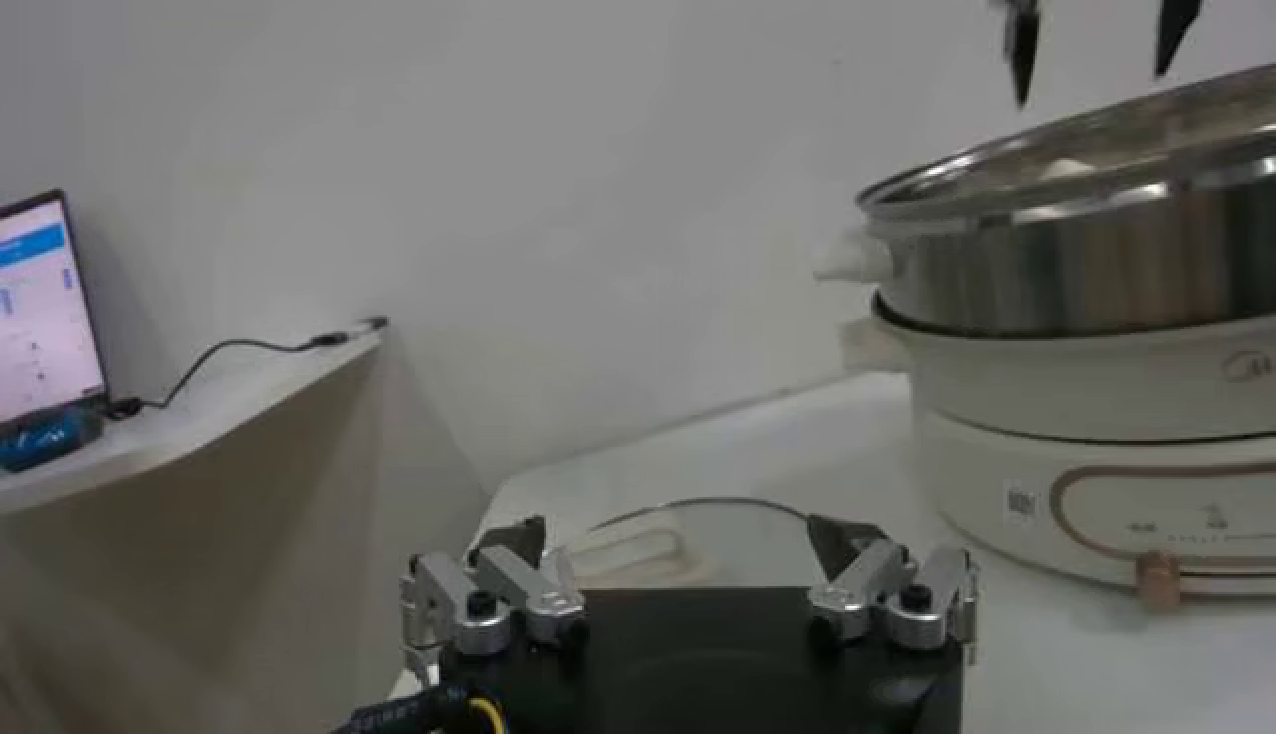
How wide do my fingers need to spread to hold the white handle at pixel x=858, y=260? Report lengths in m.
0.043 m
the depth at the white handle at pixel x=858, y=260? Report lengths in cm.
38.6 cm
